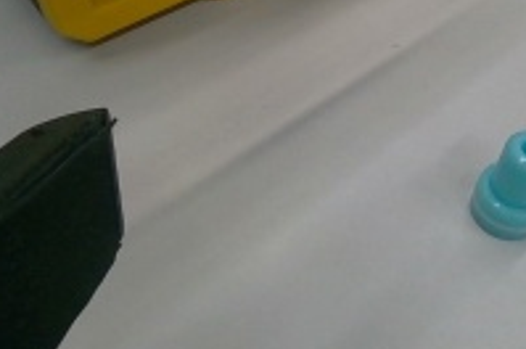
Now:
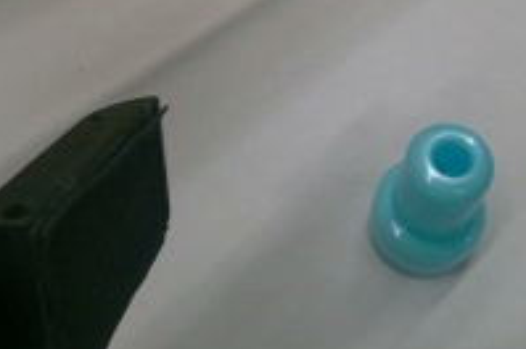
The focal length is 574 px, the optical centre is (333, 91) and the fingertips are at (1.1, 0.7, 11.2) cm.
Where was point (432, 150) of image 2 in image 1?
[521, 145]
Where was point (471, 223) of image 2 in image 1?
out of view
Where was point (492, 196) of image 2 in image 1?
out of view
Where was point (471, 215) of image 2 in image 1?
out of view
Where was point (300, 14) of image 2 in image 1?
[407, 77]
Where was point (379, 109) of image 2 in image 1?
[469, 138]
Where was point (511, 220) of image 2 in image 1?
out of view
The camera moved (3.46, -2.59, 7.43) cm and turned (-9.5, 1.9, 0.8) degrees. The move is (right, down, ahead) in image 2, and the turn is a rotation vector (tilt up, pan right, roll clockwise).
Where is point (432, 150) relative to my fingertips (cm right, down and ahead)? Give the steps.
Match in image 1: (521, 145)
Lens distortion: small
Corrected for the turn = (521, 145) rotated by (9.5, -1.9, -0.8) degrees = (500, 47)
Disparity in y = 47 − 150 = -103 px
Pixels from centre = 47 − 91 = -44 px
Depth = (focal length × move down − pixels from centre × move ahead) ÷ disparity = (574 × (-2.59) − (-44) × 7.43) ÷ (-103) = (-1486.66 − (-326.92)) ÷ (-103) = -1159.74 ÷ (-103) = 11.3 cm
Right of the camera = (x − centre x) × depth ÷ focal length = (432 − 333) × 11.3 ÷ 574 = 1.9 cm
Down from the camera = (y − centre y) × depth ÷ focal length = (150 − 91) × 11.3 ÷ 574 = 1.2 cm
Offset = (right, down, depth) − fingertips = (1.9, 1.2, 11.3) − (1.1, 0.7, 11.2) = (0.8, 0.5, 0.1) cm
Would closing now pinch that exact spot? yes
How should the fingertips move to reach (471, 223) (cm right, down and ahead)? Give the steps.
Match in image 1: out of view, so can't triangulate
Depth by eye ≈ 12.6 cm
Right of the camera = (x − centre x) × depth ÷ focal length = (471 − 333) × 12.6 ÷ 574 = 3.0 cm
Down from the camera = (y − centre y) × depth ÷ focal length = (223 − 91) × 12.6 ÷ 574 = 2.9 cm
Offset = (right, down, depth) − fingertips = (3.0, 2.9, 12.6) − (1.1, 0.7, 11.2) = (1.9, 2.2, 1.4) cm
Would closing now pinch that exact spot? no
